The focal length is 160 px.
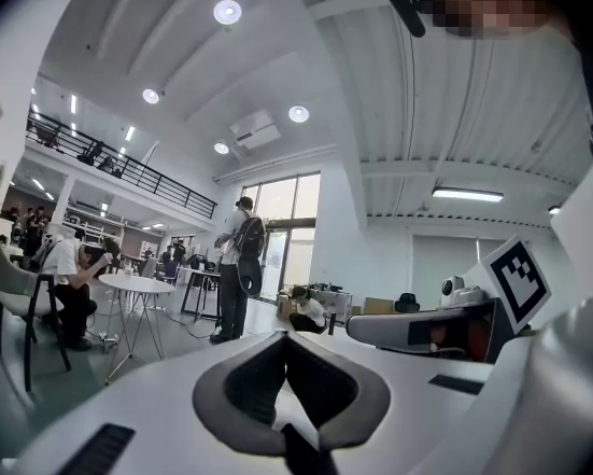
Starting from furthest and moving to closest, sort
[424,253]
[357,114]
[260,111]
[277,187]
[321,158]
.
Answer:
[277,187], [321,158], [260,111], [424,253], [357,114]

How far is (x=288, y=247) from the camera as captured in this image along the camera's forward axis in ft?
14.989

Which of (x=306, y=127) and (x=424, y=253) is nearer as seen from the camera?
(x=424, y=253)

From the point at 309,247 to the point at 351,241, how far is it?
1134 millimetres

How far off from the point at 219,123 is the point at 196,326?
5.232 meters

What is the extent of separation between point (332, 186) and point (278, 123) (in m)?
2.283

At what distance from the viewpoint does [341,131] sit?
1.480 m

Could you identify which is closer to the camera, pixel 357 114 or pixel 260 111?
pixel 357 114

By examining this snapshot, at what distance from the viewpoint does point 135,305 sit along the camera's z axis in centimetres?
157.7

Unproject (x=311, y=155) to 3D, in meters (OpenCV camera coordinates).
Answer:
(0.437, -2.272, 4.319)

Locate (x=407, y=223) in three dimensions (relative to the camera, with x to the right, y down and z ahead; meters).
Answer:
(2.523, -0.352, 3.383)

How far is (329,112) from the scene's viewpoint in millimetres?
1284

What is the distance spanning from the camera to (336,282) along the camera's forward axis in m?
3.531

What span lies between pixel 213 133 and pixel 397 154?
5.096m

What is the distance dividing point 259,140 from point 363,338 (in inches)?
213.22

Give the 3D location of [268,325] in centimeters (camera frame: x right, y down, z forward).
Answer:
(-45.8, 149.0, 248.1)

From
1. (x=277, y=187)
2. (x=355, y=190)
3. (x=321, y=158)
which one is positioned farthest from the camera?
(x=277, y=187)

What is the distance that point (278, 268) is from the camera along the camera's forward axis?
14.876 ft

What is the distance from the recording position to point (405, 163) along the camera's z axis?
1891mm

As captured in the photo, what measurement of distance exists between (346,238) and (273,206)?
2.560 meters

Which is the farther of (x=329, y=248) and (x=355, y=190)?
(x=329, y=248)

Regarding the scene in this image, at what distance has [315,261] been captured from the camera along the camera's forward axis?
12.576 feet

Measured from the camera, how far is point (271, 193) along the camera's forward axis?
5.332m
